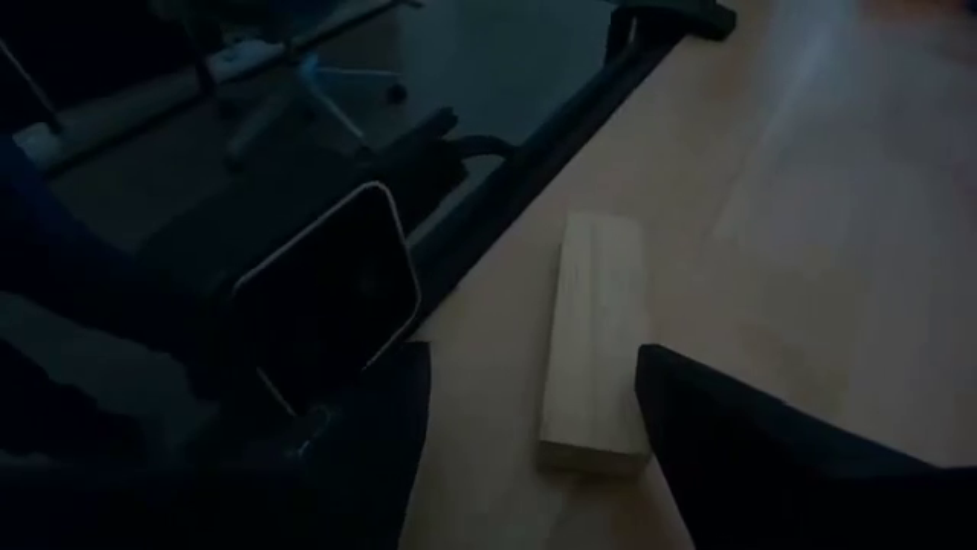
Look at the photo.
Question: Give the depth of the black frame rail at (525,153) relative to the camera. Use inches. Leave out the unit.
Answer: 7.5

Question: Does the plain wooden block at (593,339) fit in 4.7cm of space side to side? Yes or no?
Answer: yes

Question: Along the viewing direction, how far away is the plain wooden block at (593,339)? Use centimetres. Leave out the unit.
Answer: 12.0

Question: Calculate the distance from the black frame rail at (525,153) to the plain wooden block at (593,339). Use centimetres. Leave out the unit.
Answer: 9.5

